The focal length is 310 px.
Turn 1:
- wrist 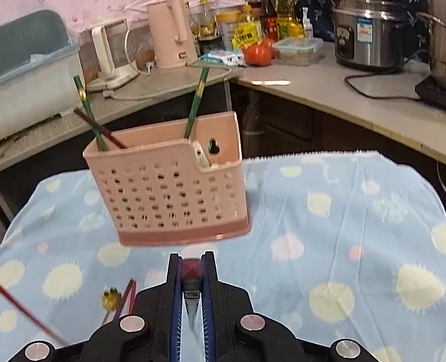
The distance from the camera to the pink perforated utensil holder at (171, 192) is 36.5 cm.
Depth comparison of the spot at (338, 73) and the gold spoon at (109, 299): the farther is the spot at (338, 73).
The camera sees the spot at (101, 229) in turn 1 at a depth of 45.0 cm.
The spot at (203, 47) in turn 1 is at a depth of 110.9 cm.
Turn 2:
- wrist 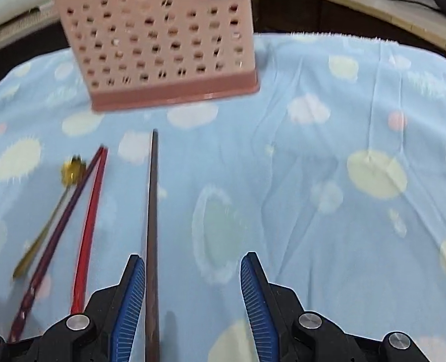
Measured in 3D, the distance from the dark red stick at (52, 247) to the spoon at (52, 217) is 3.0 cm.
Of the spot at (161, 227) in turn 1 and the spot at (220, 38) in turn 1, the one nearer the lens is the spot at (161, 227) in turn 1.
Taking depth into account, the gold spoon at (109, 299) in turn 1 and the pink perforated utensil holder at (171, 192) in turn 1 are 15.1 cm apart.
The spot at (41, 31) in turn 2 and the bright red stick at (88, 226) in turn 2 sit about 60.0 cm from each other.
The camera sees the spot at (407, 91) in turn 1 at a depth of 70.9 cm.
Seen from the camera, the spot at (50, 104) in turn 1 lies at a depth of 71.4 cm.
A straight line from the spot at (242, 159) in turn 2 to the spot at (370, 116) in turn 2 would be 13.3 cm long.
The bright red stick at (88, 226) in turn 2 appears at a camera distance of 21.0 cm.
